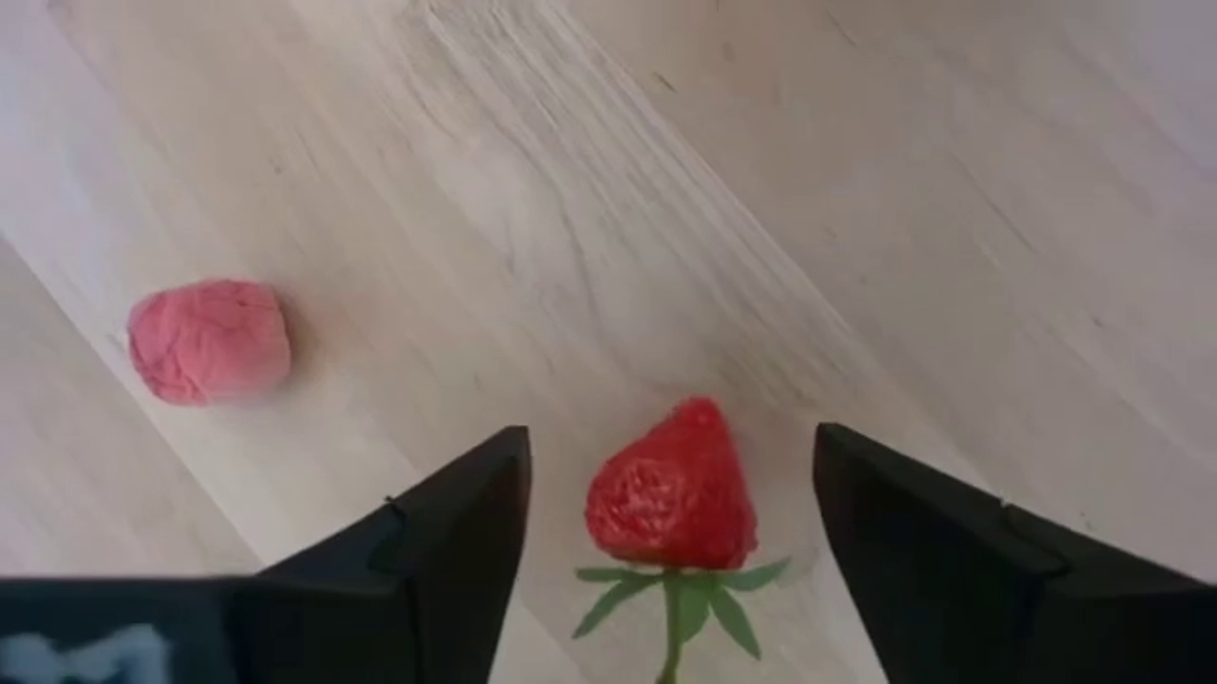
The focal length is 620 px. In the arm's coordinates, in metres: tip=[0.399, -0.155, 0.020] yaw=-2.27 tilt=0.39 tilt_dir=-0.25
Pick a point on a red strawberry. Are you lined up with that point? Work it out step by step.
Red strawberry: pixel (670, 498)
Spot straight below the gripper: (670, 450)
Error right in the image ~ 0.001 m
Error up in the image ~ -0.007 m
Image right, in the arm's axes = (cos(yaw), sin(yaw)) = (cos(-2.27), sin(-2.27)) = (-0.644, -0.765)
Image up, in the arm's axes = (-sin(yaw), cos(yaw)) = (0.765, -0.644)
Move = error right * image right + error up * image up = 0.001 * (-0.644, -0.765) + (-0.007) * (0.765, -0.644) = (-0.006, 0.004) m
New position = tip + move = (0.399, -0.155) + (-0.006, 0.004) = (0.393, -0.151) m
Length of the move = sqrt((-0.006)**2 + 0.004**2) = 0.007 m
Lined up (within 0.02 m)? 0.007 < 0.02, so yes
